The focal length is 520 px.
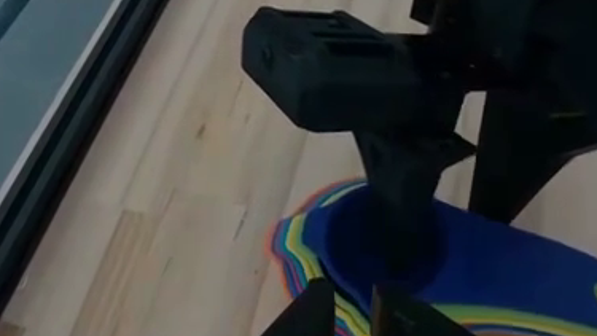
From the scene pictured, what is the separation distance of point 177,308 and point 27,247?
0.092 meters

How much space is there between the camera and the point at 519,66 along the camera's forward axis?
0.526ft

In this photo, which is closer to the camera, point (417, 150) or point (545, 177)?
point (417, 150)

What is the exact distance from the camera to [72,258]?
0.285 m

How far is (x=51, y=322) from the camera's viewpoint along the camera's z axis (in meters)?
0.265

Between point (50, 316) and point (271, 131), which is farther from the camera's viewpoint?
point (271, 131)

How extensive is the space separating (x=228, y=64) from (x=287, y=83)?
233 millimetres

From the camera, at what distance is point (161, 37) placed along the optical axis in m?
0.375

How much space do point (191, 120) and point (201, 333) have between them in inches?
5.42

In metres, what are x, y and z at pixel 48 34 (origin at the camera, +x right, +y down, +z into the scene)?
(-0.804, -0.426, 1.722)

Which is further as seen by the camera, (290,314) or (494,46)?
(494,46)

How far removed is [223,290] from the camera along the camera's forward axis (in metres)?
0.272

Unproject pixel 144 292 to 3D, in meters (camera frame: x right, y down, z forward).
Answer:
(-0.083, 0.067, 0.273)

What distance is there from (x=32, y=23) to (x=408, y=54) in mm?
1891

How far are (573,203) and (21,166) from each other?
32.0 cm

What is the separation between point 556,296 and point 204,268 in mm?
174

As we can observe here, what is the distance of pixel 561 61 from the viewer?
0.490 ft

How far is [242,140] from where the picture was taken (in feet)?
1.061

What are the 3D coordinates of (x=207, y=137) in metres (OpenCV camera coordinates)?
(-0.056, -0.018, 0.326)

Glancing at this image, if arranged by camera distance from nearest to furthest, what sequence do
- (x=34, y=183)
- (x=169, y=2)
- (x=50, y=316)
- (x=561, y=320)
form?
(x=561, y=320) → (x=50, y=316) → (x=34, y=183) → (x=169, y=2)

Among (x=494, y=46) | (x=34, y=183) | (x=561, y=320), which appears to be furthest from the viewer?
(x=34, y=183)

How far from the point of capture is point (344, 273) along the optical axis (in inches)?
7.89

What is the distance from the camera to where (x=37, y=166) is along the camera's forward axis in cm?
30.1
